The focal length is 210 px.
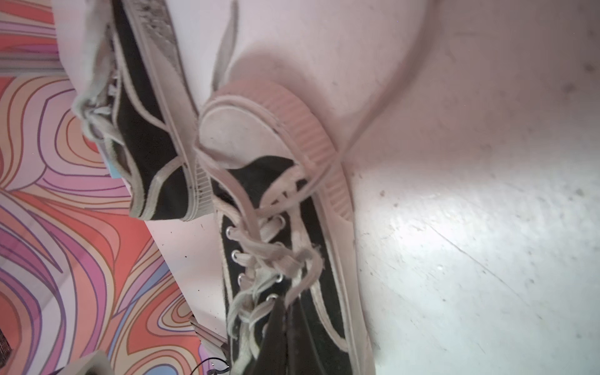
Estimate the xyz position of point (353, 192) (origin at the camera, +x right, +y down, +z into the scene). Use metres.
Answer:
(0.041, 0.003, 0.138)

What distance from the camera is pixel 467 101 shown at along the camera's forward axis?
0.291ft

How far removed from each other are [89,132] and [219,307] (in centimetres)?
33.6

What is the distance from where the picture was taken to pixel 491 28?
78 millimetres

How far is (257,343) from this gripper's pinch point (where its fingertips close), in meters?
0.07

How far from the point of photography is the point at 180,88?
198 millimetres

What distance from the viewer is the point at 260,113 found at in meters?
0.11

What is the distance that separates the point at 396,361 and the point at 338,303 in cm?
8.7

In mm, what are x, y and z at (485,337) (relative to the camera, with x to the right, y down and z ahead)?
(111, 80, 119)

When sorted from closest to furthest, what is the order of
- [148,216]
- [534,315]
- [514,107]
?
[514,107] < [534,315] < [148,216]

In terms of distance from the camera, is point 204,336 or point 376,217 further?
point 204,336

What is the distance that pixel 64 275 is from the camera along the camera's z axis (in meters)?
0.48

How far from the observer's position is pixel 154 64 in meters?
0.18

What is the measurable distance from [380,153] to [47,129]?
2.503 feet

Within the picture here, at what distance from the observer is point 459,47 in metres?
0.08

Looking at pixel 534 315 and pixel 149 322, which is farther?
pixel 149 322

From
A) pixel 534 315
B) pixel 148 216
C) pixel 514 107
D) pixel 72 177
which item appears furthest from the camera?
pixel 72 177

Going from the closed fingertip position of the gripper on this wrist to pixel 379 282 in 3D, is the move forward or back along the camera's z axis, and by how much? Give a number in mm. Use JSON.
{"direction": "forward", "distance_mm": 56}

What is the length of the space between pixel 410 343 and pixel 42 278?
698 millimetres

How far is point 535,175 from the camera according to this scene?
8.5cm

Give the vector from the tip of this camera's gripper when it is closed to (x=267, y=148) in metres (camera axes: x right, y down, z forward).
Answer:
(-0.013, -0.071, 0.023)

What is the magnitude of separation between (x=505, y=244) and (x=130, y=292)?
2.350ft

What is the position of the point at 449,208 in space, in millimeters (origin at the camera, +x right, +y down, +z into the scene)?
(82, 10, 108)

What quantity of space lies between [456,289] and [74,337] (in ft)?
2.35

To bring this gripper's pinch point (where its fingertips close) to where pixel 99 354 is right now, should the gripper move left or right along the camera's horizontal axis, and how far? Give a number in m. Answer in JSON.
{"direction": "left", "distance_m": 0.141}

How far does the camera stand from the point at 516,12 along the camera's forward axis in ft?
0.24

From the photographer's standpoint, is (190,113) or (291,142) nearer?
(291,142)
